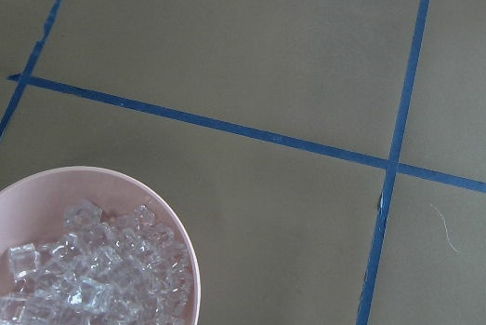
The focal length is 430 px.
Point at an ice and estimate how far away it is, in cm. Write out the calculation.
Location: (23, 257)
Opposite edges: (18, 246), (29, 273)
Size in pixels = sqrt((29 - 18)^2 + (273 - 246)^2) = 29 px
Physical size: about 2.5 cm
Depth = focal length * physical size / size in pixels = 430 * 2.5 / 29 = 37.1 cm
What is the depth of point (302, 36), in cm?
47.3
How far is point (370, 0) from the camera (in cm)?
48.5
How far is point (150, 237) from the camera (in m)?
0.378
